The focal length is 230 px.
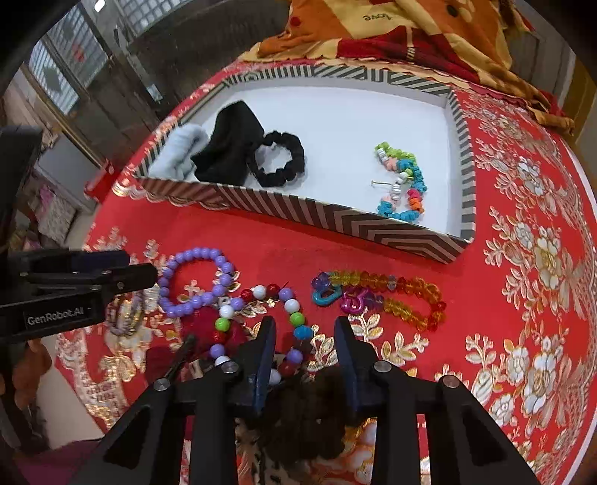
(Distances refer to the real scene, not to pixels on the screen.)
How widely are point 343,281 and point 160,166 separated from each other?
0.700 ft

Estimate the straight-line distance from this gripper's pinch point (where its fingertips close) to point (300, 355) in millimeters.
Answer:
16

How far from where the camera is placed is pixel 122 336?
6.63 inches

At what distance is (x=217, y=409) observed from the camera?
0.182ft

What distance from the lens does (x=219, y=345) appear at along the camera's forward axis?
0.13 metres

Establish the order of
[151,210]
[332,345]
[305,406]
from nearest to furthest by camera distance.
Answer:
[305,406]
[332,345]
[151,210]

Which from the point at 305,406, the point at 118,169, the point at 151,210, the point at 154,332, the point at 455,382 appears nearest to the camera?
the point at 455,382

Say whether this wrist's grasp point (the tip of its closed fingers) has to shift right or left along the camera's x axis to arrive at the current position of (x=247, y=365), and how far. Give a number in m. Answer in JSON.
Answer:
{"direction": "left", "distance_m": 0.022}

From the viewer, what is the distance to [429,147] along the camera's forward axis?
0.18 metres

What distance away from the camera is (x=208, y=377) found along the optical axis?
0.227 feet

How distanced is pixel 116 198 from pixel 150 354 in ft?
0.80

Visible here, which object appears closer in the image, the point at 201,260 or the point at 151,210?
the point at 201,260

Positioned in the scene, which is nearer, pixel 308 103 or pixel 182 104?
pixel 308 103

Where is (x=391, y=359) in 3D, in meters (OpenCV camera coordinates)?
(0.056, 0.059, 0.126)

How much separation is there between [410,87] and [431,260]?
0.738ft

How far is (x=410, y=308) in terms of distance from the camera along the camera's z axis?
0.13 meters

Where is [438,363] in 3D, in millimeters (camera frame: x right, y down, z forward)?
(88, 63, 118)

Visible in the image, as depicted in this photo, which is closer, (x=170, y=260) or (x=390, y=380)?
(x=390, y=380)

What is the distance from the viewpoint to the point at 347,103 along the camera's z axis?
221 millimetres

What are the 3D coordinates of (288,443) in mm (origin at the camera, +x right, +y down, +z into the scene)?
(-7, 102, 102)

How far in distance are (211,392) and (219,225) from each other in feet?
0.50

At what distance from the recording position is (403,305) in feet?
0.44

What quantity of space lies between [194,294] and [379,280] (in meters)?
0.14

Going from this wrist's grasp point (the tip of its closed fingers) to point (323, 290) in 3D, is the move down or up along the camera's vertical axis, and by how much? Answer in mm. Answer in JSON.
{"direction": "up", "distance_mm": 20}

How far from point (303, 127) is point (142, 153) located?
26.2 cm

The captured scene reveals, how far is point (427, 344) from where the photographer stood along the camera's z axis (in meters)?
0.12

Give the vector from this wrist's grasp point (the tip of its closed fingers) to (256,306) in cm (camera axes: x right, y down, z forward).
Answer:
(-3.2, -0.7, 2.6)
